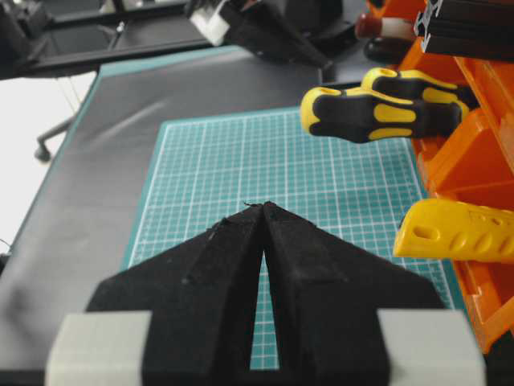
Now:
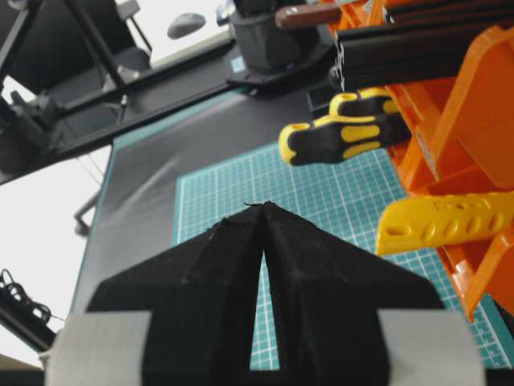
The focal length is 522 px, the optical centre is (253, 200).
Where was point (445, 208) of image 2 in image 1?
[479, 220]
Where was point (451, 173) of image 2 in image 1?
[484, 183]
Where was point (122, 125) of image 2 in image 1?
[113, 52]
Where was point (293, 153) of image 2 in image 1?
[316, 120]
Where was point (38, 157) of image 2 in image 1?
[14, 64]
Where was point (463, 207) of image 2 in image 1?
[498, 222]
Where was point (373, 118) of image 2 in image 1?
[411, 102]
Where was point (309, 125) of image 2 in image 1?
[340, 93]
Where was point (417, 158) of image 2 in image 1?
[454, 158]
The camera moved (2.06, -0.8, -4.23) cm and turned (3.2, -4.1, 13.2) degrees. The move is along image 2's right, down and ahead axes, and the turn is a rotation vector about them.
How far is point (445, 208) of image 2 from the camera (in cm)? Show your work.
Same point in image 1: (479, 220)
Lens distortion: small
With the camera's turn undone = (479, 220) rotated by (-3.2, 4.1, -13.2) degrees = (527, 192)
Disparity in x = 527 - 445 = 82 px
Pixels from centre = 527 - 253 = 274 px
Depth = (focal length * move right - pixels from centre * move ahead) / disparity = (522 * 2.06 - 274 * (-4.23)) / 82 = (1075.32 - (-1159.02)) / 82 = 2234.34 / 82 = 27.2 cm
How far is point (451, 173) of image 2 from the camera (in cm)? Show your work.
Same point in image 1: (484, 183)
Lens distortion: small
With the camera's turn undone = (484, 183) rotated by (-3.2, 4.1, -13.2) degrees = (522, 153)
Disparity in x = 522 - 451 = 71 px
Pixels from centre = 522 - 253 = 269 px
Depth = (focal length * move right - pixels from centre * move ahead) / disparity = (522 * 2.06 - 269 * (-4.23)) / 71 = (1075.32 - (-1137.87)) / 71 = 2213.19 / 71 = 31.2 cm
